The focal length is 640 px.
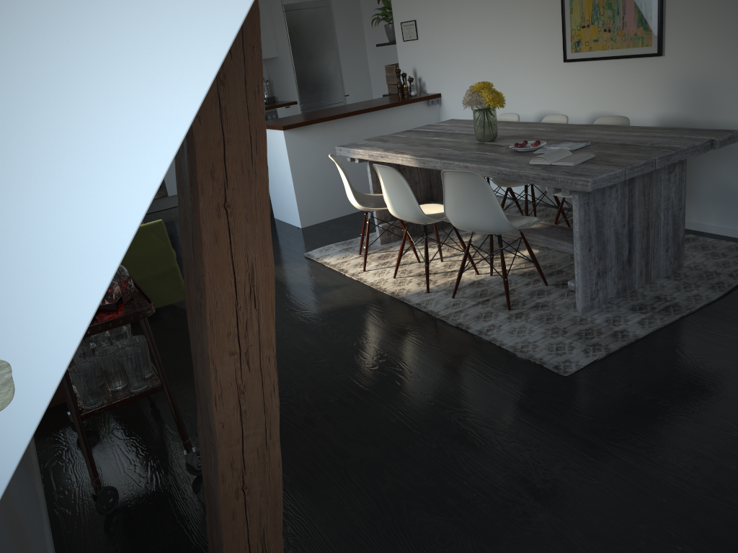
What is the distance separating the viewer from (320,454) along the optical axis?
98.7 inches

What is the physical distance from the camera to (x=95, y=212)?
64cm

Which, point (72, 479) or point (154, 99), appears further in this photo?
point (72, 479)

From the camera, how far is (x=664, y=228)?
138 inches

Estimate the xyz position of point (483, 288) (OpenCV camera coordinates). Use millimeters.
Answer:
(686, 71, 3840)

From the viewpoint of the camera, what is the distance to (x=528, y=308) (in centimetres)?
347

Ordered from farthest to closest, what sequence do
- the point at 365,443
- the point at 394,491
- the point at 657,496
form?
the point at 365,443 → the point at 394,491 → the point at 657,496

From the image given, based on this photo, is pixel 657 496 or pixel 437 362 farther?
pixel 437 362

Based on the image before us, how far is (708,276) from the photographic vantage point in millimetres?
3504

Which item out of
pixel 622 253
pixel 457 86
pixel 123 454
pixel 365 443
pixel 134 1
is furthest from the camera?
pixel 457 86

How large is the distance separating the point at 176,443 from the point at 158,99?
7.71ft

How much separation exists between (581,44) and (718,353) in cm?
268

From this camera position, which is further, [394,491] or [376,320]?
[376,320]

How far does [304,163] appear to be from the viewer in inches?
221

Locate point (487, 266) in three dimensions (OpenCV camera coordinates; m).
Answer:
(0.77, -0.06, 4.16)

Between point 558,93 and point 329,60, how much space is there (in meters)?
3.81

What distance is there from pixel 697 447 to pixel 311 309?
229 cm

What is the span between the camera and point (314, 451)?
8.32 ft

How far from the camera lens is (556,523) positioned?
78.5 inches

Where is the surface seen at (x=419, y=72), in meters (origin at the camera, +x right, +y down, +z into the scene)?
(0.50, -2.02, 6.32)

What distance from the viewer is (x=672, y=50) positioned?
403 cm

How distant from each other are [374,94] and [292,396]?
20.2 feet

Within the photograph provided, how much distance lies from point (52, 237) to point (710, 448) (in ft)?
7.47
